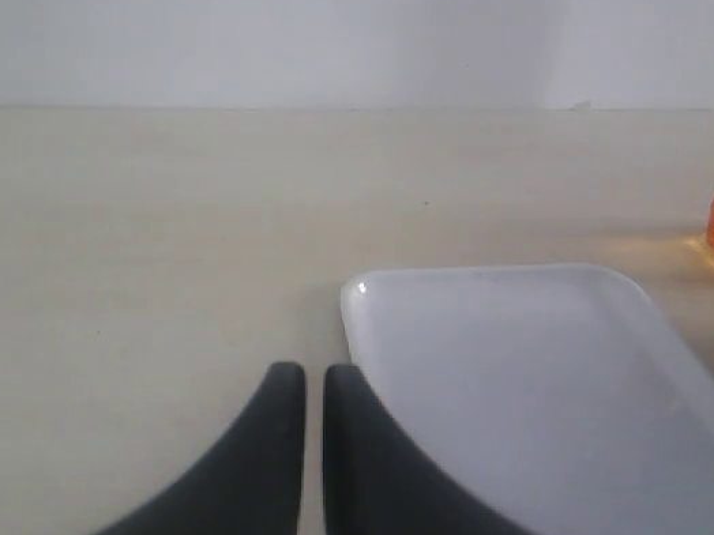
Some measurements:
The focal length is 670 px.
Q: Depth estimate for the point at (51,409), please.
A: The point at (51,409) sits 13.7 inches from the camera.
Q: The point at (613,237) — depth?
A: The distance between the lens and the point at (613,237) is 20.5 inches.
Q: What's the camera depth reading for the point at (232,154)?
A: In camera coordinates, the point at (232,154) has a depth of 23.9 inches.
Q: Where along the depth axis is the point at (511,151), counting from the camera?
A: Measured from the camera, the point at (511,151) is 25.3 inches away.
Q: Checking: how far is the point at (44,68) from my camera right now?
A: The point at (44,68) appears at a camera distance of 25.8 inches.
Q: From the camera's point of view, is the point at (639,159) or the point at (7,214) farther away?
A: Given the point at (7,214) and the point at (639,159), the farther one from the lens is the point at (639,159).
Q: Give an estimate of the distance between the point at (639,159) and the point at (44,68).
A: Going straight from the point at (639,159) to the point at (44,68) covers 22.8 inches.
